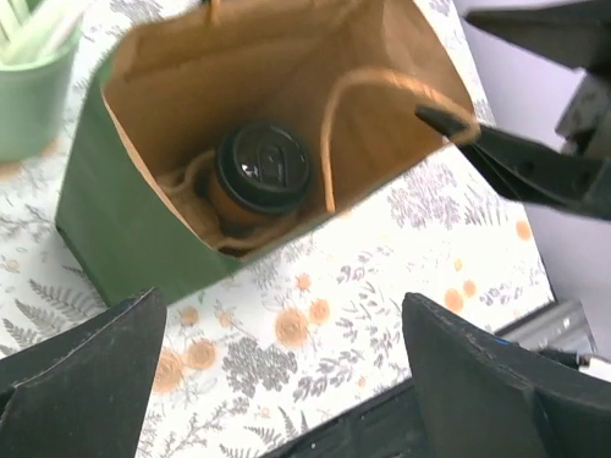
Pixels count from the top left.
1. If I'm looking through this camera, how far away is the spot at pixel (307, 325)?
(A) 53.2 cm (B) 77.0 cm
(A) 53.2 cm
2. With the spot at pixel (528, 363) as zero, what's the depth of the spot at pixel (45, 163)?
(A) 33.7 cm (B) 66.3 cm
(A) 33.7 cm
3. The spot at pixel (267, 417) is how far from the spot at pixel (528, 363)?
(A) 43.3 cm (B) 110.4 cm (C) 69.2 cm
(A) 43.3 cm
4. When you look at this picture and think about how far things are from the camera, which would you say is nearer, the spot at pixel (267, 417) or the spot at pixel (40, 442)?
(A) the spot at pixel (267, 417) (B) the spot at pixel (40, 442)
(B) the spot at pixel (40, 442)
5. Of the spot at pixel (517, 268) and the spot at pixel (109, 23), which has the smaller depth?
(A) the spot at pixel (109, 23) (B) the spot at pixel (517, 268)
(A) the spot at pixel (109, 23)
